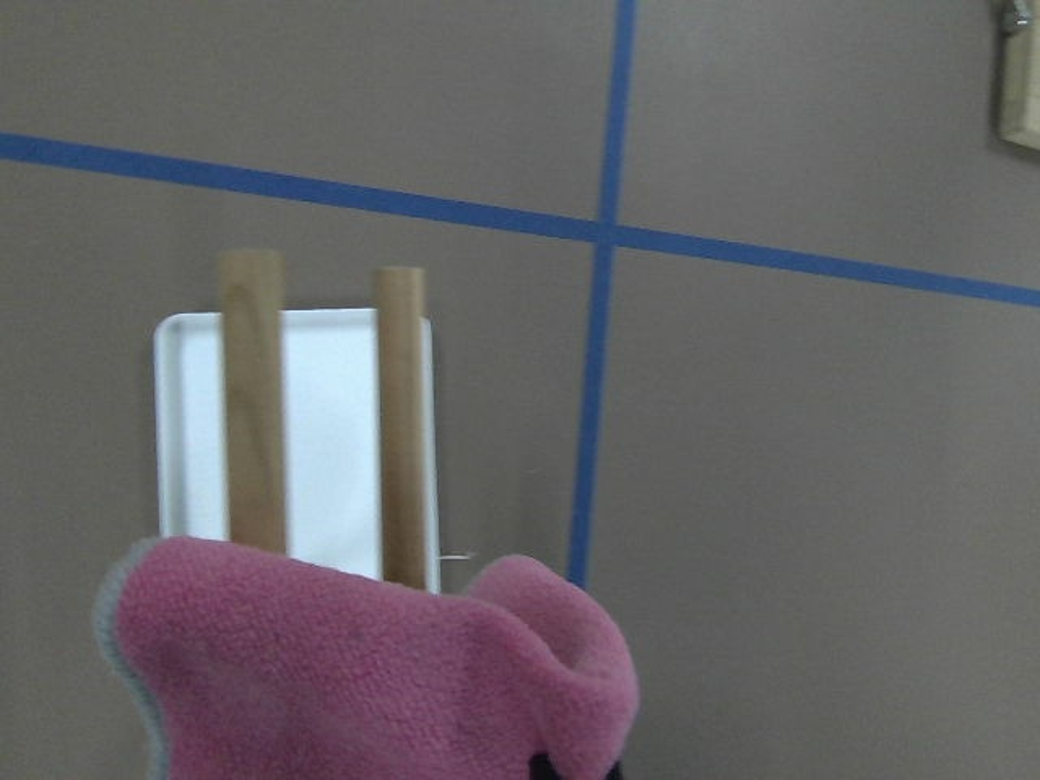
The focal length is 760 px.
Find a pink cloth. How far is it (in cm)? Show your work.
Pixel: (272, 667)
Opposite edges: (109, 658), (629, 658)
Size in the image = 629 - 109 = 520 px
Actual size ~ 9.9 cm
Depth = focal length * actual size / size in the image = 760 * 9.9 / 520 = 14.5 cm
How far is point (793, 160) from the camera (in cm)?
38.9
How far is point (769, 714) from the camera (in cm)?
38.4
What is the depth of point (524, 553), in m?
0.344
